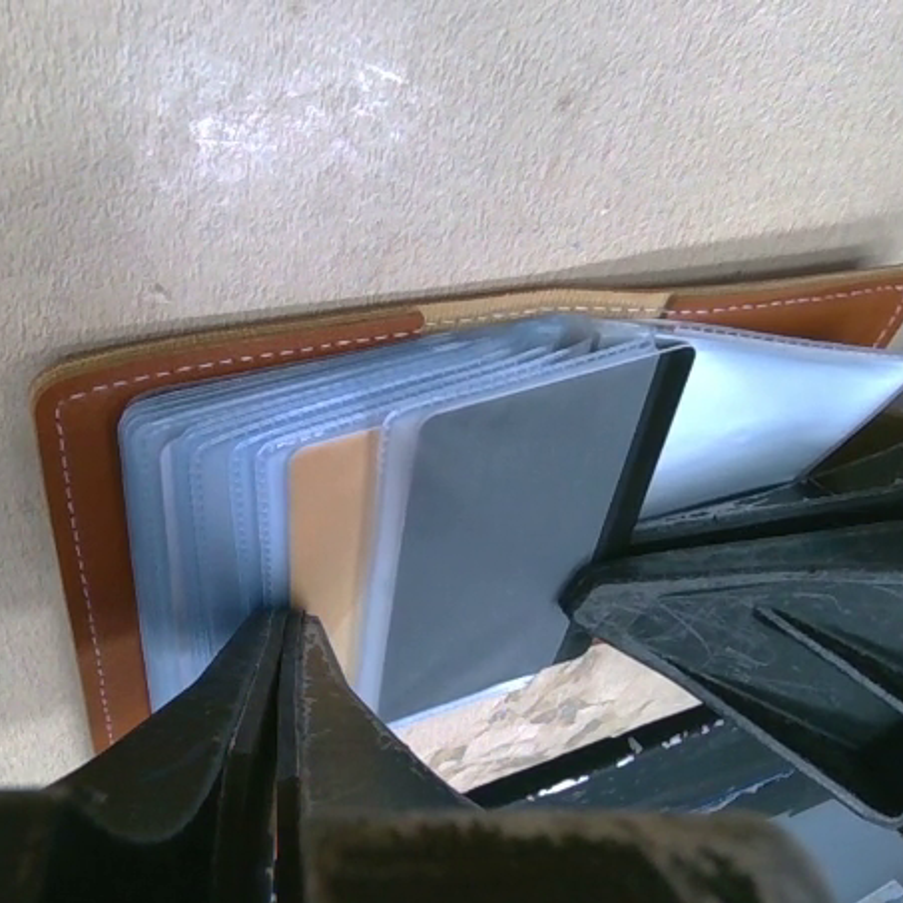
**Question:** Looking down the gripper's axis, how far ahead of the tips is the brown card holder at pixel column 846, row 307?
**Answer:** About 51 millimeters.

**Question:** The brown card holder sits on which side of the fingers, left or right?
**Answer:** Right.

